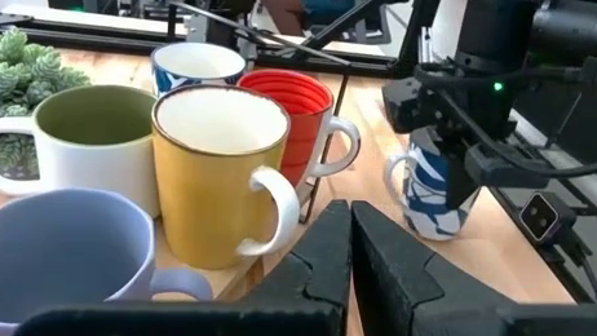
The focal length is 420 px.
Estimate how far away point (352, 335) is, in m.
0.348
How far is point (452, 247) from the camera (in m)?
0.460
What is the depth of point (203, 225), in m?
0.294
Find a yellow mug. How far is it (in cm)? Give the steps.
Location: (222, 124)
Opposite edges: (215, 86), (236, 263)
Apparent size = √((236 − 215)² + (263 − 86)²) = 178 px
Actual size ≈ 13.7 cm
Distance from the camera = focal length × actual size / apparent size = 420 × 13.7 / 178 = 32.3 cm
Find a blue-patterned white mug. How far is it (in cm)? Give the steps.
Location: (190, 63)
Opposite edges: (152, 72), (241, 58)
Apparent size = √((241 − 152)² + (72 − 58)²) = 90 px
Actual size ≈ 8.3 cm
Distance from the camera = focal length × actual size / apparent size = 420 × 8.3 / 90 = 38.7 cm
